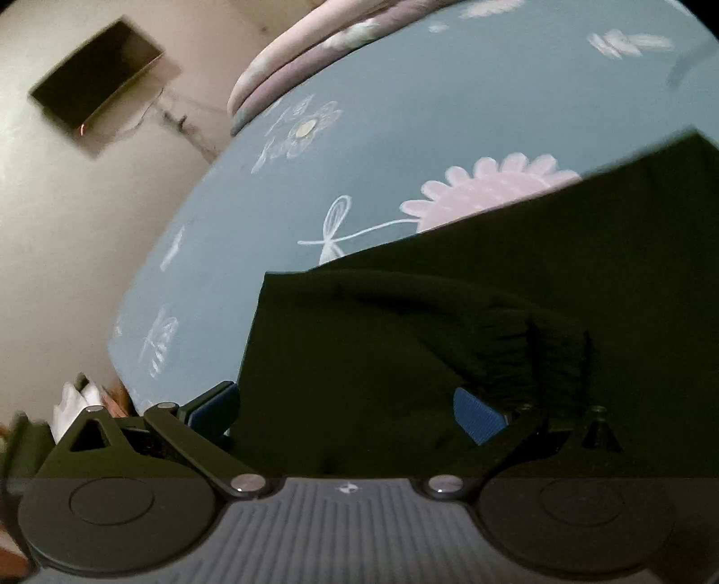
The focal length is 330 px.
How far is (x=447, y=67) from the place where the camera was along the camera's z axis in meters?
0.359

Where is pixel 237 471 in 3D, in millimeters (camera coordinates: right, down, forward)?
(-24, 35, 63)

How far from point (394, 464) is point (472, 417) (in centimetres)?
5.8

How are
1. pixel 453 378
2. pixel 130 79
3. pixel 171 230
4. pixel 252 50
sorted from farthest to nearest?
pixel 252 50 > pixel 130 79 > pixel 171 230 > pixel 453 378

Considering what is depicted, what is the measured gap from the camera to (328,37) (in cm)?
78.5

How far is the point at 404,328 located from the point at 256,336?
145 millimetres

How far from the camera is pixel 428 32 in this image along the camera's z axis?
19.90 inches

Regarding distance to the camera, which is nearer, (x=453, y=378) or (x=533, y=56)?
(x=453, y=378)

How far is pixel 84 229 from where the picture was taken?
1.179 metres

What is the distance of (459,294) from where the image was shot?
171 mm

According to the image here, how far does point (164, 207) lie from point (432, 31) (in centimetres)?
148.6

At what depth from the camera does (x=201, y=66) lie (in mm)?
1496

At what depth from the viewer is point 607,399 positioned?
106mm

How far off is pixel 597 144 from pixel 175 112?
6.498ft

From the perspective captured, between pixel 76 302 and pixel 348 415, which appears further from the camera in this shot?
pixel 76 302

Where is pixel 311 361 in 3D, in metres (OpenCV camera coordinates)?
(-0.027, 0.035, 0.229)

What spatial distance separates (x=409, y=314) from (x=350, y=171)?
0.757ft

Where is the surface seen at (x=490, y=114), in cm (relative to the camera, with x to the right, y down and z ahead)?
(13.2, -18.4, 25.5)

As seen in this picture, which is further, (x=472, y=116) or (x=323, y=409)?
(x=472, y=116)

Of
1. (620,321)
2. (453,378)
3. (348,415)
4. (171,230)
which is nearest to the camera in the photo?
(620,321)

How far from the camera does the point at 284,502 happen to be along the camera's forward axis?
0.054m

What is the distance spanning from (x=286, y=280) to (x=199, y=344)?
0.189 m

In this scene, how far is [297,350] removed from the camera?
24.4cm
